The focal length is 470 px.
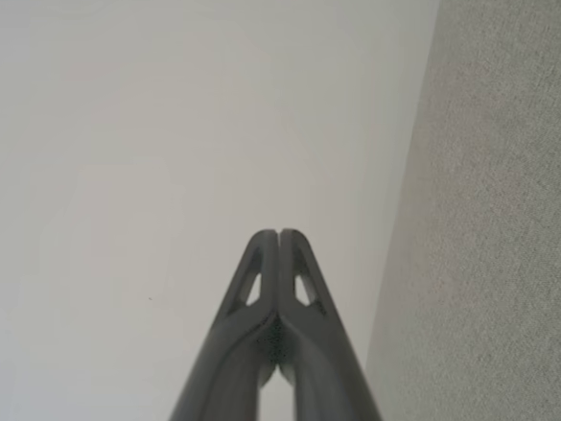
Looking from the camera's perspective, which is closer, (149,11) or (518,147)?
(518,147)

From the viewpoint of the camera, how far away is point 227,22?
0.491 meters

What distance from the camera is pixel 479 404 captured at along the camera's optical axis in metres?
0.277

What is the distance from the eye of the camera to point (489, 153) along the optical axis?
0.836ft

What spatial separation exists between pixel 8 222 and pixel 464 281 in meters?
0.529

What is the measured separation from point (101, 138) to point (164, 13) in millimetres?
162

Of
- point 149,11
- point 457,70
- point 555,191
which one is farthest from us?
point 149,11

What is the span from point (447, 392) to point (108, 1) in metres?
0.465

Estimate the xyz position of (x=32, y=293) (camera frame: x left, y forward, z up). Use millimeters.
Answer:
(324, 629, -108)

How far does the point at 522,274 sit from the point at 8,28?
514 mm

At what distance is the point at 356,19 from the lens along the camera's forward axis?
1.678 ft

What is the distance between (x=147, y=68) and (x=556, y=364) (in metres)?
0.455

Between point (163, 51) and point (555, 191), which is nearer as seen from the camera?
point (555, 191)

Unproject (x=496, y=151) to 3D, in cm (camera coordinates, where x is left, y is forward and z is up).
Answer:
(-11.3, 24.8, 3.1)

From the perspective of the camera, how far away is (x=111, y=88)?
20.26 inches

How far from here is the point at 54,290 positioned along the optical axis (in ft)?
2.068

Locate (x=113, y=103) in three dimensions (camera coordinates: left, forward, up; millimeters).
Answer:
(187, 523, 121)

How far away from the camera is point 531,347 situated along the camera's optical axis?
0.733ft

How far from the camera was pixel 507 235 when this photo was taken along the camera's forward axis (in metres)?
0.240

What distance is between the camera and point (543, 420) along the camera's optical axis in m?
0.218

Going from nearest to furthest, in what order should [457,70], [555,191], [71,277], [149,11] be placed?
[555,191] → [457,70] → [149,11] → [71,277]

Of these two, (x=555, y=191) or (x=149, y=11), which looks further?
(x=149, y=11)

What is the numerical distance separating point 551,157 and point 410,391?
0.261 m
